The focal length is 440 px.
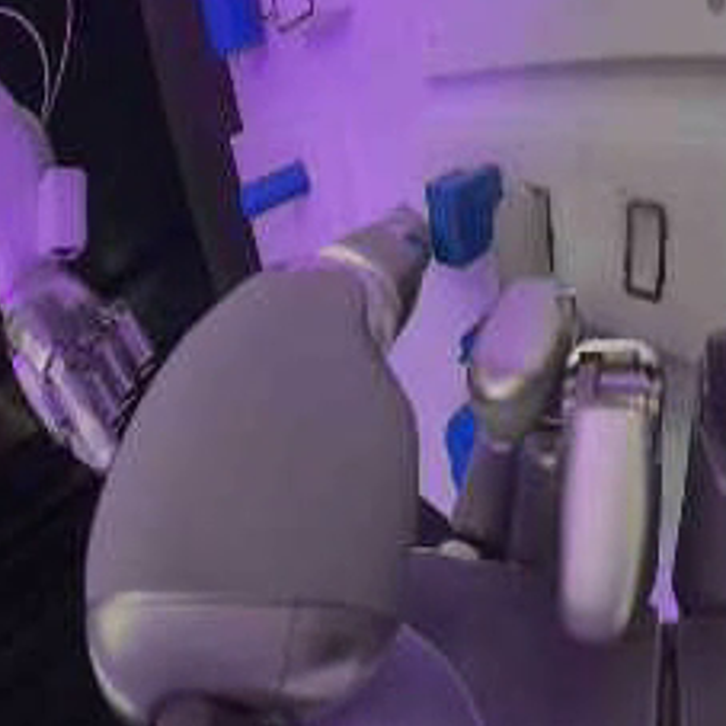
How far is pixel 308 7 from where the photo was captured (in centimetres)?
15.7

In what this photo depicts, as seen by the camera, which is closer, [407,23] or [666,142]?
[666,142]

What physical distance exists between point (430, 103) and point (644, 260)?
9.1 centimetres

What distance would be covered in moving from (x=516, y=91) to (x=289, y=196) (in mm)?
145

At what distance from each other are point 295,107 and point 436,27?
0.409 feet

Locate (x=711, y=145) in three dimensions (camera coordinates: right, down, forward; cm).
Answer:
(8.2, -4.0, 7.4)

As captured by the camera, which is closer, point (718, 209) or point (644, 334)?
point (718, 209)

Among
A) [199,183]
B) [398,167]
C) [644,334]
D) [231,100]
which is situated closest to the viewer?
[644,334]

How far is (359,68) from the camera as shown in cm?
17.1

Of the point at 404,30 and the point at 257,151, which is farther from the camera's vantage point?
the point at 257,151

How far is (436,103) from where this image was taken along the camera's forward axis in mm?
145

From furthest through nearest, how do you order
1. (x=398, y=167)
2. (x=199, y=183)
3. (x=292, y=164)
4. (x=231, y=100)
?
1. (x=199, y=183)
2. (x=231, y=100)
3. (x=292, y=164)
4. (x=398, y=167)

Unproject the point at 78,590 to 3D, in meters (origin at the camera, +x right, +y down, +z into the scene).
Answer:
(-0.735, 0.471, 0.939)

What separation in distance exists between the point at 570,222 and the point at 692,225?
0.037m

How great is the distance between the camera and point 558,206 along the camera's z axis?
0.117 meters

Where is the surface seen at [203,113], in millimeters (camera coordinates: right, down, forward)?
(-172, -201, 403)

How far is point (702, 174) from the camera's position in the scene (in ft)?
0.258

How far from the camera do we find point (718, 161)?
7.4 cm

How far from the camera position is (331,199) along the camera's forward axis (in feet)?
0.762

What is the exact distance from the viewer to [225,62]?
0.997 ft

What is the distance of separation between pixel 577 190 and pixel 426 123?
6.7 centimetres

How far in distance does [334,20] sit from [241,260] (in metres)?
0.326

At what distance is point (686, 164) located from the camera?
8.1 cm
